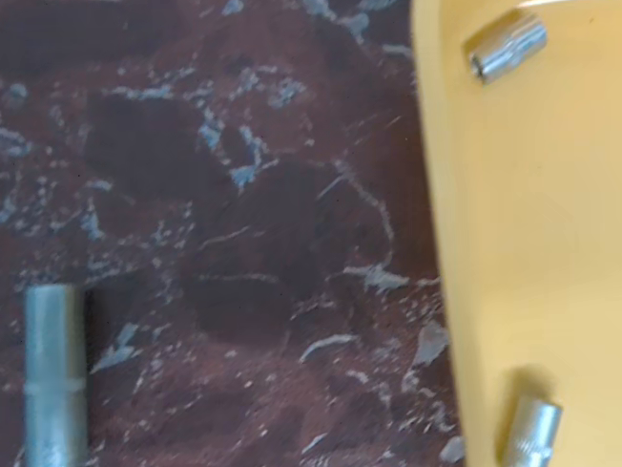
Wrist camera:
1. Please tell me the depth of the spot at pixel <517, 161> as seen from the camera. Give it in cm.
19.5
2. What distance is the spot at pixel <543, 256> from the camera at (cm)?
19.2
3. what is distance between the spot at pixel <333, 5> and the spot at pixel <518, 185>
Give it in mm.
79
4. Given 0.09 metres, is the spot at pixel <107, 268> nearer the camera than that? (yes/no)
no
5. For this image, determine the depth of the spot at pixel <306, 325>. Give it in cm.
20.1
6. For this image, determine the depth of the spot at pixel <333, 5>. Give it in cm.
20.9
